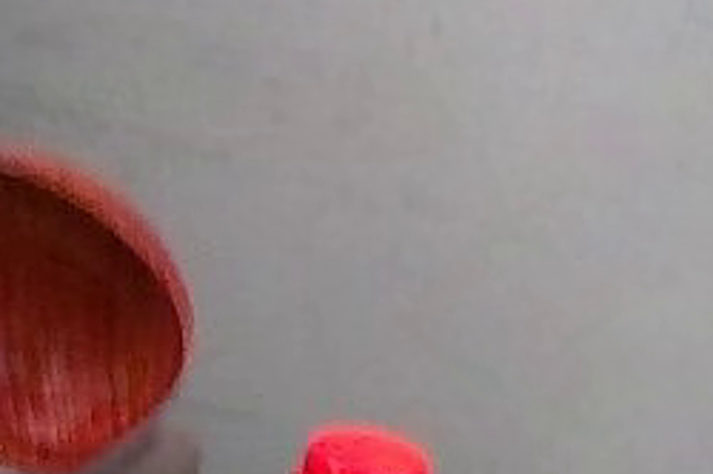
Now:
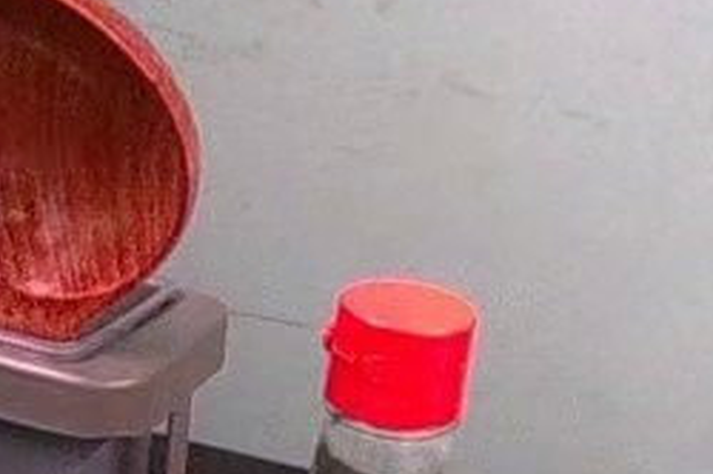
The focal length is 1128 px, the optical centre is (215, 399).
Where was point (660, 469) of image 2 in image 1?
out of view
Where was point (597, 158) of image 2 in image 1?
[542, 277]
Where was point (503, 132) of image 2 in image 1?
[455, 248]
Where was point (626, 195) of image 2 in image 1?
[568, 313]
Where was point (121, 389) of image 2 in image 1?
out of view
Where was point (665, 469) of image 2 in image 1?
out of view
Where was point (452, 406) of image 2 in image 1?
out of view
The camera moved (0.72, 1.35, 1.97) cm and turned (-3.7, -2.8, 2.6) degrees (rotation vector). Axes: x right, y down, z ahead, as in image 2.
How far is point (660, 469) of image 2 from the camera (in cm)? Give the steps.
In image 1: out of view, so can't triangulate
Depth ≈ 78.0 cm
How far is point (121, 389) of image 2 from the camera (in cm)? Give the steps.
In image 1: out of view, so can't triangulate
Depth ≈ 20.4 cm
